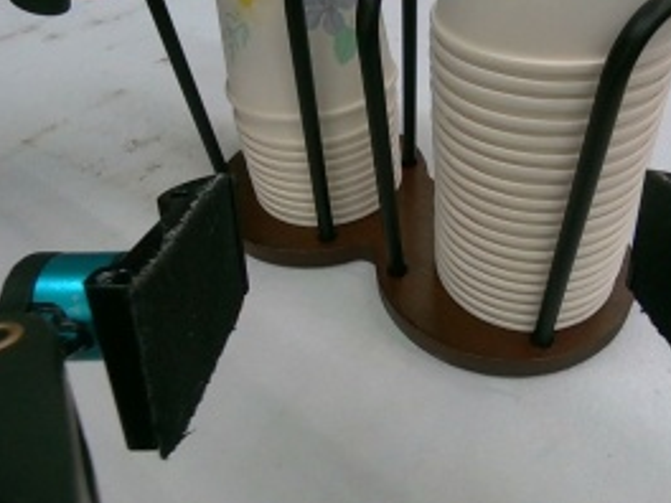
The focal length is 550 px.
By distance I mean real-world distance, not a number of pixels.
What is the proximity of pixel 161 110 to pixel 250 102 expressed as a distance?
0.561 ft

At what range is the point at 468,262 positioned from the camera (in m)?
0.189

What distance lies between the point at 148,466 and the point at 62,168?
0.676 ft

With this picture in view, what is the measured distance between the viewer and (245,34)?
0.661ft

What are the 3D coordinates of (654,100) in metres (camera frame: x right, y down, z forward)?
(0.086, -0.041, 0.140)

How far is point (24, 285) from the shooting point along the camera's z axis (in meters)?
0.087

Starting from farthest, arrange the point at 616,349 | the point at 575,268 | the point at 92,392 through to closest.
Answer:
the point at 92,392, the point at 616,349, the point at 575,268

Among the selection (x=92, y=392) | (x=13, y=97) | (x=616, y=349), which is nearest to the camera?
(x=616, y=349)

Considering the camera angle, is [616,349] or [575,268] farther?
[616,349]

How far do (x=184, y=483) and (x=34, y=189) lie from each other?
0.209m

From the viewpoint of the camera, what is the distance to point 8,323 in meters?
0.074

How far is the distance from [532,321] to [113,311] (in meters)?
0.154

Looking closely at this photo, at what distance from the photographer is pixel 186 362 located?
0.287 ft

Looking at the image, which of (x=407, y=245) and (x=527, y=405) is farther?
(x=407, y=245)

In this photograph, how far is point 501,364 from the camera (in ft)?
0.627

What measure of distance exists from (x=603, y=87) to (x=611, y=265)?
80 mm

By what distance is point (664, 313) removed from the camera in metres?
0.090

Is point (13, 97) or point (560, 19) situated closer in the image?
point (560, 19)

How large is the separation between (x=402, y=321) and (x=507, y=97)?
100 mm

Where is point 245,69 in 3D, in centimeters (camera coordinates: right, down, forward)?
(-3.4, -6.9, 21.3)

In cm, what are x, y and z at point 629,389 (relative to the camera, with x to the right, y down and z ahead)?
(10.3, 4.9, 18.5)

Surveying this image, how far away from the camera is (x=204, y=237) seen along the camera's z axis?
0.094 metres

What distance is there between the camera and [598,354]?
0.197 m
